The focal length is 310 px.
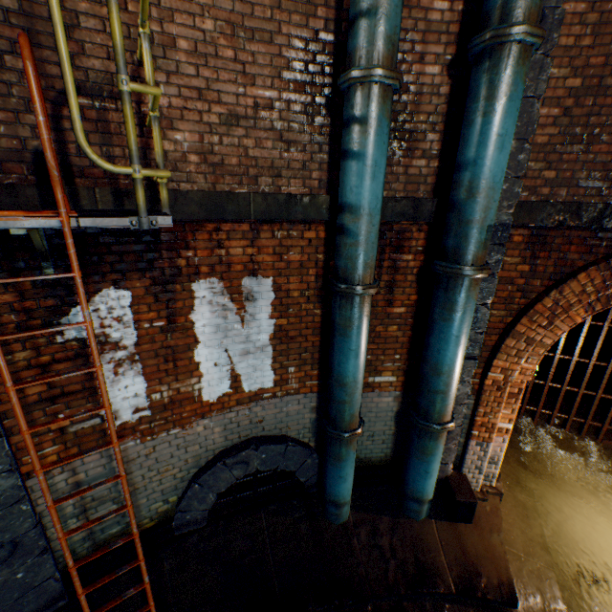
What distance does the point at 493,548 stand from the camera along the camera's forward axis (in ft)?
14.6

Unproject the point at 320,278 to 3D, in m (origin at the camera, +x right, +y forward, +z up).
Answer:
(0.19, 3.91, 0.35)

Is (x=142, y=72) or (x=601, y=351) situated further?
(x=601, y=351)

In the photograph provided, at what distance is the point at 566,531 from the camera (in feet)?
16.7

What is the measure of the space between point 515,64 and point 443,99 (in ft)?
2.41

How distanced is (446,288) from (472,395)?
2106 millimetres

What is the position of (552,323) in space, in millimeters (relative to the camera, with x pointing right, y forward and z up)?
(3238, 4023, -233)

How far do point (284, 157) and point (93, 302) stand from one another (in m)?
2.45

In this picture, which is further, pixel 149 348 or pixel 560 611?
pixel 560 611

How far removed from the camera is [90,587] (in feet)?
7.97

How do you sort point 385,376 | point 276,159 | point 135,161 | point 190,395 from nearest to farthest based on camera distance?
point 135,161 < point 276,159 < point 190,395 < point 385,376

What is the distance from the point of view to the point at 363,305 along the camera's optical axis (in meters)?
3.50

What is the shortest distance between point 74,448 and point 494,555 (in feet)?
18.6

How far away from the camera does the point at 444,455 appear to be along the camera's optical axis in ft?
15.9

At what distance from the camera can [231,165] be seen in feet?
10.4

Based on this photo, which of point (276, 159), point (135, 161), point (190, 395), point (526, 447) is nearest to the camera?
point (135, 161)

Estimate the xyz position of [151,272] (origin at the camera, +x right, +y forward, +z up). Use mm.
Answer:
(-1601, 3172, 352)

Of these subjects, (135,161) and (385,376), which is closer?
(135,161)

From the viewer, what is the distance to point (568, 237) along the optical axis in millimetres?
3779

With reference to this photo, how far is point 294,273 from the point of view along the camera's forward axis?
12.5 feet

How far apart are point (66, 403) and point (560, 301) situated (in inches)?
230

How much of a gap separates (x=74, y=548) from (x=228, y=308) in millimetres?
3326

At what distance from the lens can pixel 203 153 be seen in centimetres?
305
